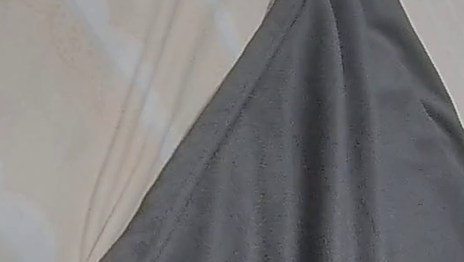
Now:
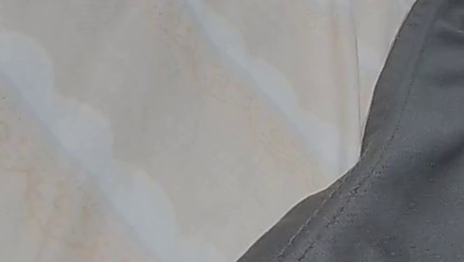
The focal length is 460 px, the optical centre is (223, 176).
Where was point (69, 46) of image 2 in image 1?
out of view
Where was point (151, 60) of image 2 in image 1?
out of view
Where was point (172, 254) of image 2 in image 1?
out of view
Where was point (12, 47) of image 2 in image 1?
out of view
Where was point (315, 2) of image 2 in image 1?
out of view
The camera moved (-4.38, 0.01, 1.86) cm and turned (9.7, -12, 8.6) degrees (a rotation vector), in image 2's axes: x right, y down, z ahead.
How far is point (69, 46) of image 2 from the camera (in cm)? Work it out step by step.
Same point in image 1: out of view, so can't triangulate
Estimated depth ≈ 14.2 cm
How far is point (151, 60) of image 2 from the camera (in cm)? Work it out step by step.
Same point in image 1: out of view, so can't triangulate
Estimated depth ≈ 15.3 cm
